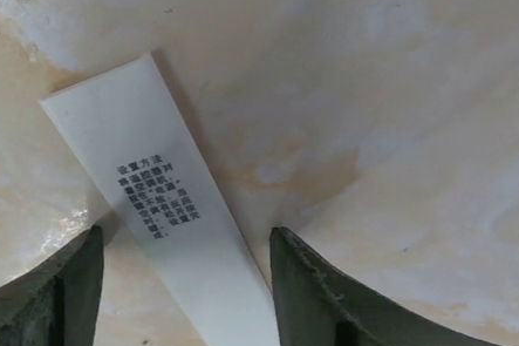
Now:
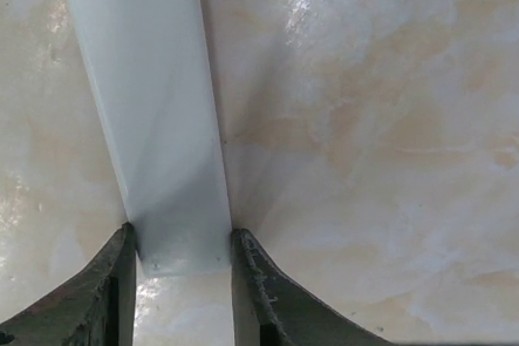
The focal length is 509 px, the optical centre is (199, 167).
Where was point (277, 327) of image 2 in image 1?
on the gripper
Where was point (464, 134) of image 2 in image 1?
out of view
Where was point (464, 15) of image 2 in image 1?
hidden
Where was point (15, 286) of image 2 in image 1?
out of view
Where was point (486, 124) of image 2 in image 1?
out of view
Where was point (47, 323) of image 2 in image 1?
on the gripper
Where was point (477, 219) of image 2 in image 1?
out of view
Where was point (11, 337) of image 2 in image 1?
on the gripper
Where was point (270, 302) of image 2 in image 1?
on the gripper
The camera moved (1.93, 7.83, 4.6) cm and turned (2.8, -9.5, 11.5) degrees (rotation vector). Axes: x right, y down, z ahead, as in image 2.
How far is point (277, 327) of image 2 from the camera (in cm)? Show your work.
Match in image 1: it moves with the camera, so can't triangulate
Estimated depth ≈ 7.8 cm
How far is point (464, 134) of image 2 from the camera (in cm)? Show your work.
Match in image 1: out of view, so can't triangulate
Estimated depth ≈ 13.1 cm
